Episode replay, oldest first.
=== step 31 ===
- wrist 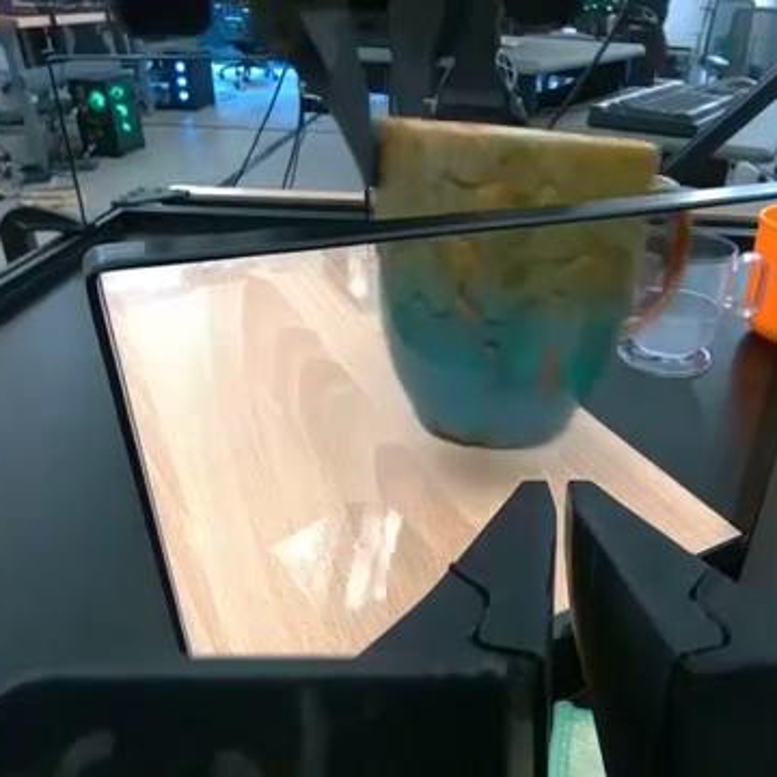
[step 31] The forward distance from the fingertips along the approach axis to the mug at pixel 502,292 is 119 millimetres.
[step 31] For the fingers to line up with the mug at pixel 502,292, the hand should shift 9 millimetres left.
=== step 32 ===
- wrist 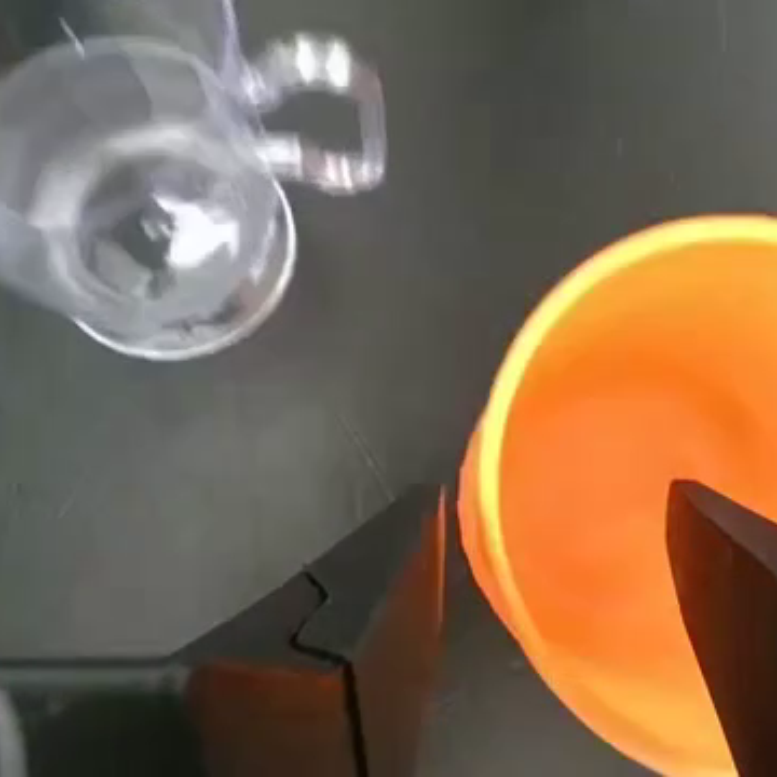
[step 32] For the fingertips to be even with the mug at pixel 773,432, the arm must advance 51 millimetres.
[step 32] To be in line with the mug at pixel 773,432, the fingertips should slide 54 millimetres right.
